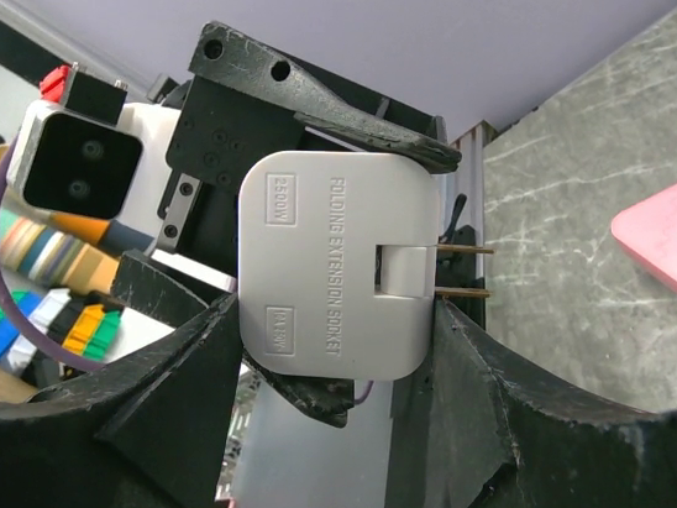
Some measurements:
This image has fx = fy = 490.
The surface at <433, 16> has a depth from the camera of 589 mm.
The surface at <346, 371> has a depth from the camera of 138 mm.
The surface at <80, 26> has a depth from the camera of 699 mm.
